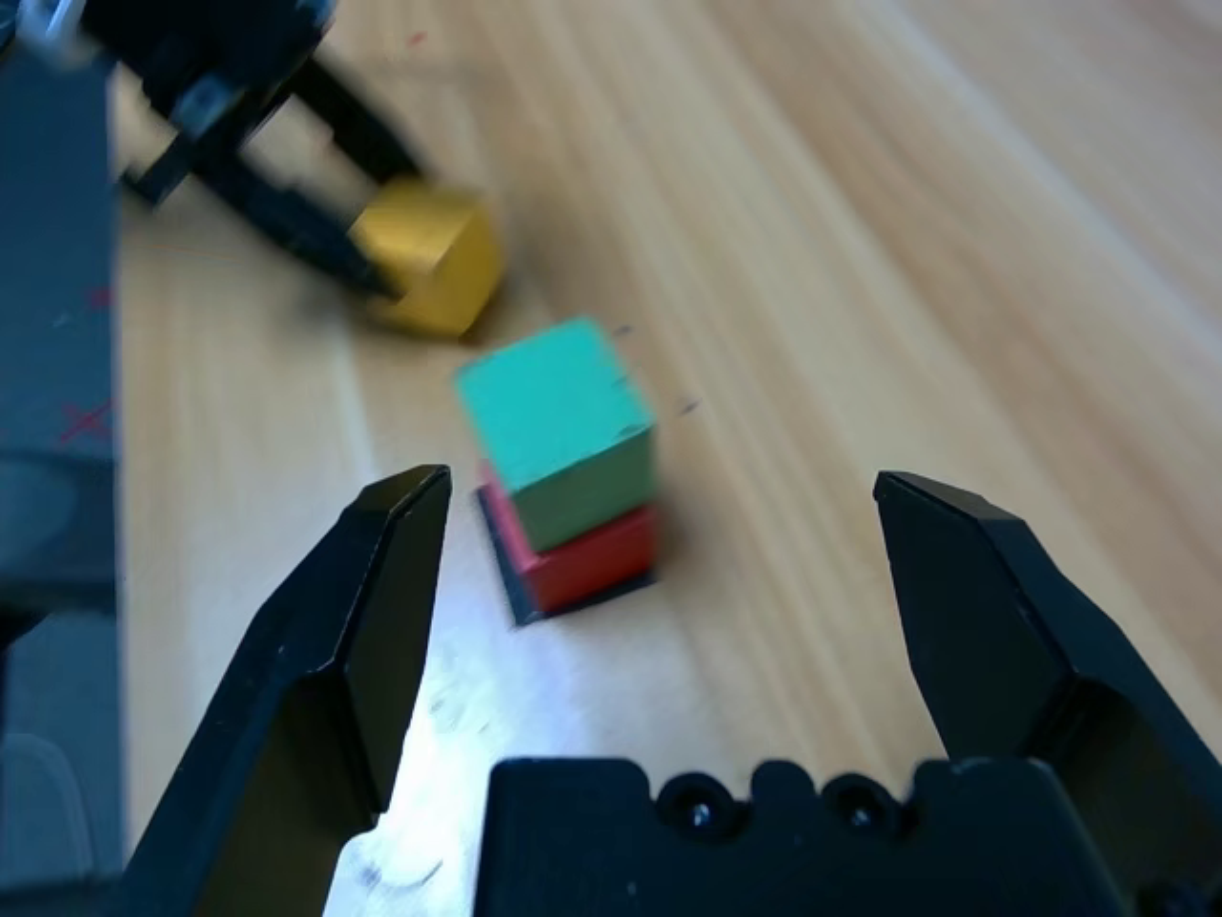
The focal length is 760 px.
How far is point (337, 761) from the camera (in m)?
0.085
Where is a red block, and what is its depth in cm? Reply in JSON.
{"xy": [613, 553], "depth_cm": 22.9}
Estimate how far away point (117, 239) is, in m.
0.344
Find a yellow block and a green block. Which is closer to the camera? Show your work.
Yellow block: pixel (426, 234), depth ~ 27.7 cm
Green block: pixel (562, 419), depth ~ 19.1 cm
Compare the depths: 19.1 < 27.7
Closer: green block
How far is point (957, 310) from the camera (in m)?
0.297
